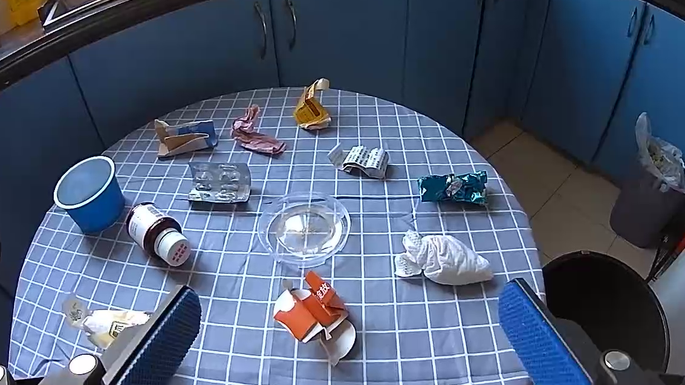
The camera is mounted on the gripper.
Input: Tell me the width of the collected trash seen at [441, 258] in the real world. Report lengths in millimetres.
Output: 44 millimetres
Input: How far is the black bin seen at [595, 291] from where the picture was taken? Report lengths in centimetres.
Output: 42.5 centimetres
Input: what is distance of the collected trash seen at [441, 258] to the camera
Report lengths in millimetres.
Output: 306 millimetres
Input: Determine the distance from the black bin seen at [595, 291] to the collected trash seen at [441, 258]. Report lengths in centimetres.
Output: 31.0 centimetres
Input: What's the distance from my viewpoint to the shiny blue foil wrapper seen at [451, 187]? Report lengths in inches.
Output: 14.7 inches
